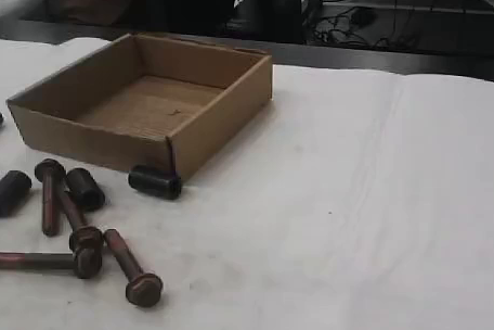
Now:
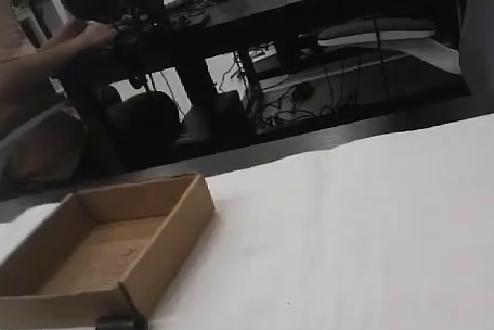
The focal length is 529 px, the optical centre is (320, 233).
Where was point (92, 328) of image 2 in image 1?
[125, 173]
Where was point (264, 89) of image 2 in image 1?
[325, 1]
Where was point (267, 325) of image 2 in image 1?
[303, 225]
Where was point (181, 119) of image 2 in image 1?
[235, 4]
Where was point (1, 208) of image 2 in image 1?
[45, 29]
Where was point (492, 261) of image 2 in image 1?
out of view
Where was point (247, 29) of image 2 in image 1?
out of view
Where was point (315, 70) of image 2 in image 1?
out of view
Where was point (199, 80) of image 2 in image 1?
out of view
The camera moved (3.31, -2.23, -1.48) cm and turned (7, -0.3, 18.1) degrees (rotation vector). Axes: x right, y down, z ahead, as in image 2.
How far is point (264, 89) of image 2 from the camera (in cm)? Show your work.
In image 1: (325, 1)
Lens distortion: small
Without the rotation = (325, 1) rotated by (-7, 0.3, -18.1) degrees = (268, 82)
Disparity in y = 82 - 89 = -7 px, too small to triangulate
Depth: about 275.3 cm
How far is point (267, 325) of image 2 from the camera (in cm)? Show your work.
In image 1: (303, 225)
Lens distortion: small
Without the rotation = (303, 225) rotated by (-7, 0.3, -18.1) degrees = (314, 294)
Disparity in x = 314 - 267 = 47 px
Pixels from centre = 314 - 320 = -6 px
Depth = (focal length * move right - pixels from centre * move ahead) / disparity = (529 * 3.31 - (-6) * (-1.48)) / 47 = (1750.99 - 8.88) / 47 = 1742.11 / 47 = 37.1 cm
